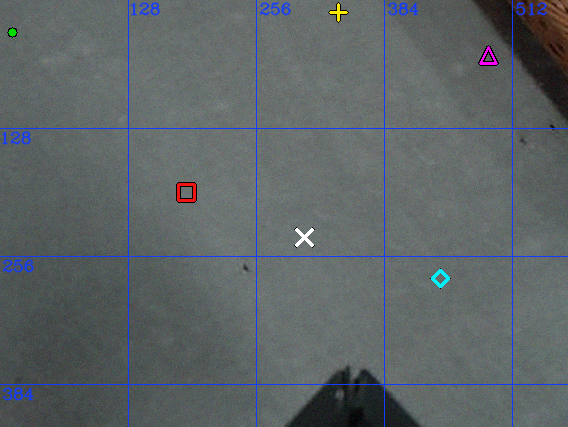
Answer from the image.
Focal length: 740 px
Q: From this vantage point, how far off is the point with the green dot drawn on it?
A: Maybe 45.6 centimeters.
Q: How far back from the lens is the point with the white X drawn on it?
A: It's 40.4 centimeters away.
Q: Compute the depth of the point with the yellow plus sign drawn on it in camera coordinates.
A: Somewhere near 48.8 centimeters.
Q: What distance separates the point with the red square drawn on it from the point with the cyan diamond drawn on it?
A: Looks like 14.6 centimeters.
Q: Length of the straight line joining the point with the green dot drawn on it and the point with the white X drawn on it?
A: It's about 21.1 centimeters.
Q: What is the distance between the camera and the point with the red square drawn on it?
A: 41.2 centimeters.
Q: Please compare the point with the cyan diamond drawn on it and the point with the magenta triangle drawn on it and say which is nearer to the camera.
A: It's the point with the cyan diamond drawn on it.
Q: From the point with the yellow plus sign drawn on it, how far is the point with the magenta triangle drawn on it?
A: 10.1 centimeters or so.
